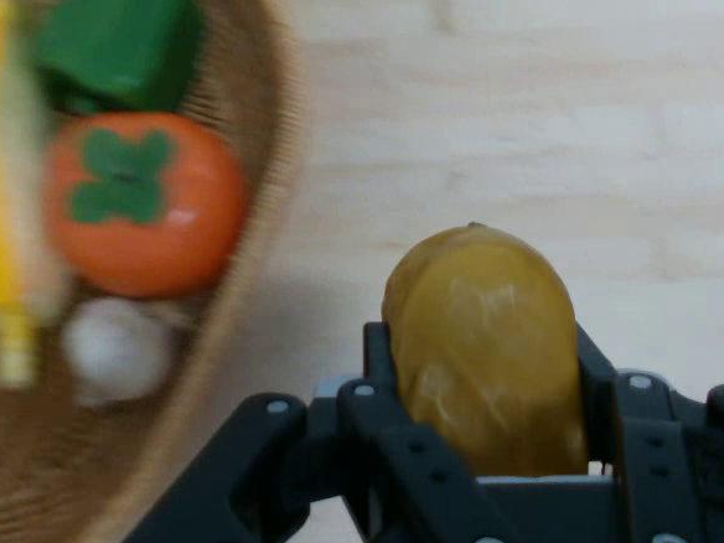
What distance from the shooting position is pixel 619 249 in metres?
0.390

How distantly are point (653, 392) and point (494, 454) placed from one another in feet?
0.108

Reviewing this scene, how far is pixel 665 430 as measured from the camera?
122 millimetres

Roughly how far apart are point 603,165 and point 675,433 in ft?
0.990

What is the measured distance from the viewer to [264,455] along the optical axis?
0.127 meters

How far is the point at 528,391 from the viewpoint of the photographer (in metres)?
0.155

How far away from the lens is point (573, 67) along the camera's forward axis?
41.5 cm

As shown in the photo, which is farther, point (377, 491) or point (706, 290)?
point (706, 290)

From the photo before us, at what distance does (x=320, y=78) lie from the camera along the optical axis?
0.416 metres

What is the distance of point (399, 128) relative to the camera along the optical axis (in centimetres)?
40.8

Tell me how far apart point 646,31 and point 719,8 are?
0.143 ft

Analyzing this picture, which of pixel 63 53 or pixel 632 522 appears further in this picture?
pixel 63 53

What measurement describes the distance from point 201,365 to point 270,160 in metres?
0.111

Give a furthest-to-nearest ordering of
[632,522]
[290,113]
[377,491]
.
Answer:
[290,113] → [377,491] → [632,522]

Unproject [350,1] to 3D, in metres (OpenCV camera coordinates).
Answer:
(-0.007, -0.152, 0.425)

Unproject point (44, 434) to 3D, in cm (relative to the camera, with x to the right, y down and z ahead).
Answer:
(-15.7, 8.1, 37.2)

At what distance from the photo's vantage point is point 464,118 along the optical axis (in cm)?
40.9

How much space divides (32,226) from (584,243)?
27.0 centimetres

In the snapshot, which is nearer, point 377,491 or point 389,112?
point 377,491

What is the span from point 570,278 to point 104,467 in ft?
0.819

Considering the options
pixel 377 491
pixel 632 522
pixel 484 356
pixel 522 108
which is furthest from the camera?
pixel 522 108

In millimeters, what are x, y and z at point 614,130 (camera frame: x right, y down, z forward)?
(134, -75, 405)

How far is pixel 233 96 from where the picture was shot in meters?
0.394
